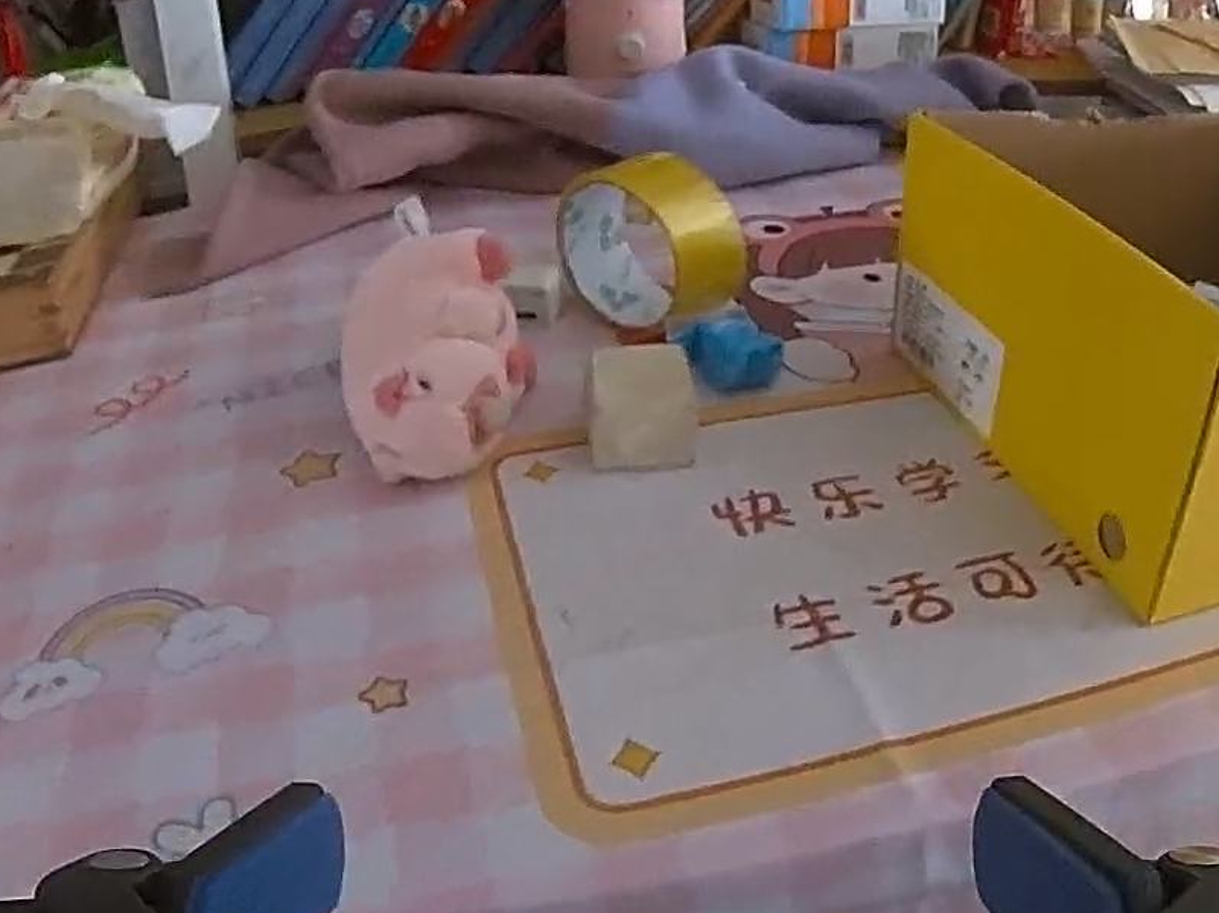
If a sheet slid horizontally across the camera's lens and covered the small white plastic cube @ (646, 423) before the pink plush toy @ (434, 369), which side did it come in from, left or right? Right
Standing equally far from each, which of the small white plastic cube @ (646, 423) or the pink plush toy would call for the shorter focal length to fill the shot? The pink plush toy
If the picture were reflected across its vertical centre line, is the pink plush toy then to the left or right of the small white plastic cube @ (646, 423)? Right
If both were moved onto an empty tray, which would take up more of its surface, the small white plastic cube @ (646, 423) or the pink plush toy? The pink plush toy
